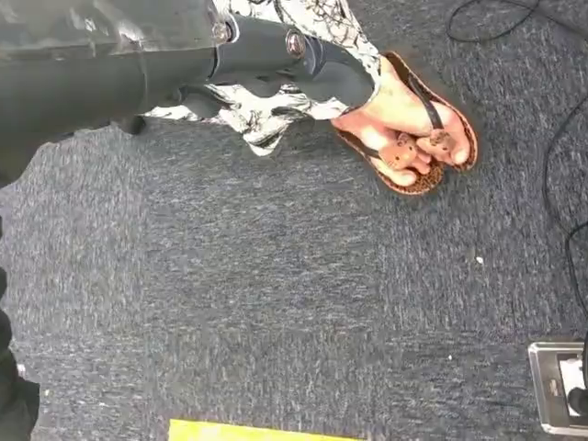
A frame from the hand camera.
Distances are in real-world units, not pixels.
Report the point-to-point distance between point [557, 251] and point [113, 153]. 81.6 centimeters
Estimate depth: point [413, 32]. 62.4 centimeters
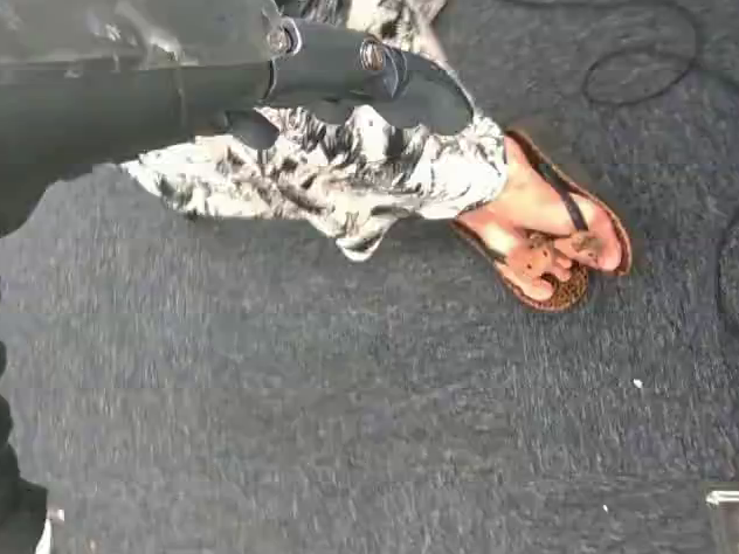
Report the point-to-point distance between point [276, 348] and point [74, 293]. 46.7 centimeters
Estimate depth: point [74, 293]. 91.9 centimeters
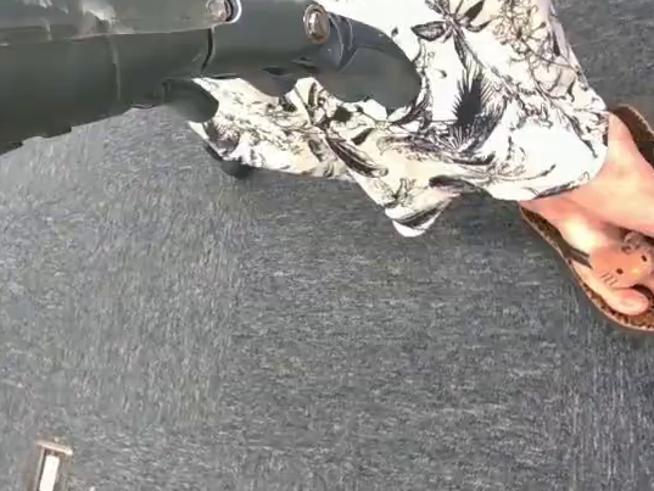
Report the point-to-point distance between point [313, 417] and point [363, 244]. 23.3 centimeters
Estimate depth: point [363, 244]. 69.6 centimeters
